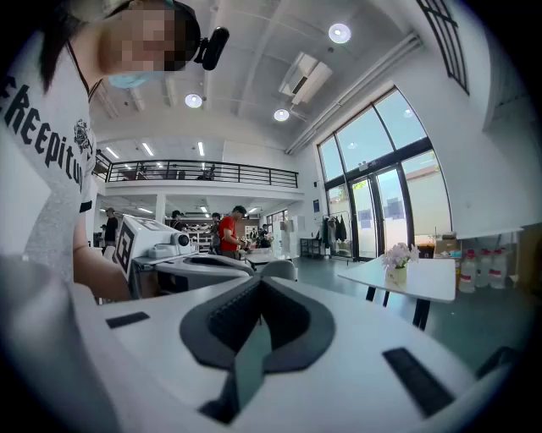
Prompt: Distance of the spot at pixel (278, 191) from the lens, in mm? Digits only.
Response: 4885

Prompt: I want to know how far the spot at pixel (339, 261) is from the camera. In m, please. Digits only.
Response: 3.632

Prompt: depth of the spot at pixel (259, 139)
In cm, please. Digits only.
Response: 461.1

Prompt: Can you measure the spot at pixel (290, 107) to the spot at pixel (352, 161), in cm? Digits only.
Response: 270.3

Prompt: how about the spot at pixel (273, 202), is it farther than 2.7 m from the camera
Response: Yes.

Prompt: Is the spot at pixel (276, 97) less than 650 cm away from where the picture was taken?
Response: Yes.

